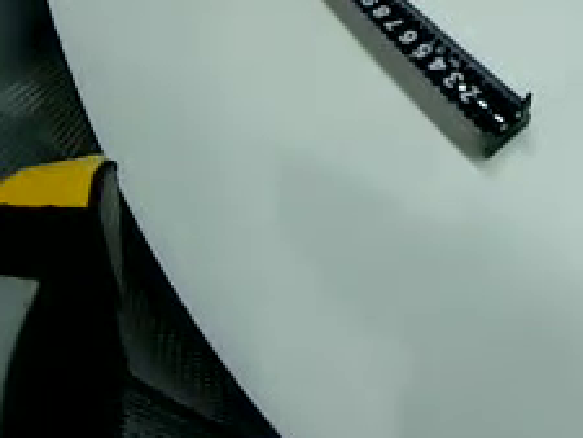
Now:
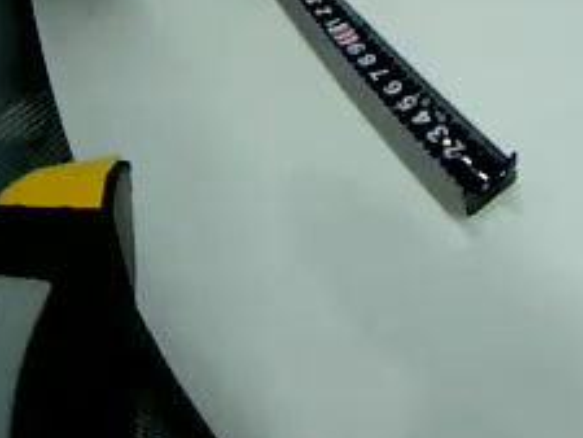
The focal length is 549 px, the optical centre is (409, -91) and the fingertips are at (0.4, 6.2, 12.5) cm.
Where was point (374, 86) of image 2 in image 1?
[390, 36]
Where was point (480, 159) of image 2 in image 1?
[495, 102]
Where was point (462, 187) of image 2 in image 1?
[480, 129]
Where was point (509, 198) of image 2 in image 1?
[524, 139]
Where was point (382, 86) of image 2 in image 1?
[397, 36]
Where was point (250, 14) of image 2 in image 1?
out of view
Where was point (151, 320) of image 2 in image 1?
[173, 277]
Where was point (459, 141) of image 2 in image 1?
[475, 85]
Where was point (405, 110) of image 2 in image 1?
[421, 57]
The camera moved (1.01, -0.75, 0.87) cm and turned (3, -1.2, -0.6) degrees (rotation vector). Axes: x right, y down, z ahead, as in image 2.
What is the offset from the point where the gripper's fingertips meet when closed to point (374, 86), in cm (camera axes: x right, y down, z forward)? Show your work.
Same point in image 1: (390, 36)
Lens distortion: small
Without the rotation = (390, 36) rotated by (-3, 1.2, 0.6) degrees = (400, 66)
Shift in x = 400 - 374 = 26 px
Pixels from centre = 400 - 409 = -9 px
Depth = (focal length * move right - pixels from centre * move ahead) / shift = (549 * 1.01 - (-9) * 0.87) / 26 = (554.49 - (-7.83)) / 26 = 562.32 / 26 = 21.6 cm
Right of the camera ≈ -1.4 cm
Down from the camera ≈ 7.3 cm
Offset = (right, down, depth) - fingertips = (-1.4, 7.3, 21.6) - (0.4, 6.2, 12.5) = (-1.8, 1.1, 9.1) cm
Between the fingers? no
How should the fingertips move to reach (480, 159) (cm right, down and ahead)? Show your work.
Same point in image 1: (495, 102)
Lens distortion: large, but it mostly cancels out here
Without the rotation = (495, 102) rotated by (-3, 1.2, 0.6) degrees = (506, 137)
Shift in x = 506 - 480 = 26 px
Pixels from centre = 506 - 409 = 97 px
Depth = (focal length * move right - pixels from centre * move ahead) / shift = (549 * 1.01 - 97 * 0.87) / 26 = (554.49 - 84.39) / 26 = 470.1 / 26 = 18.1 cm
Right of the camera ≈ 2.5 cm
Down from the camera ≈ 9.0 cm
Offset = (right, down, depth) - fingertips = (2.5, 9.0, 18.1) - (0.4, 6.2, 12.5) = (2.1, 2.8, 5.6) cm
Between the fingers? no
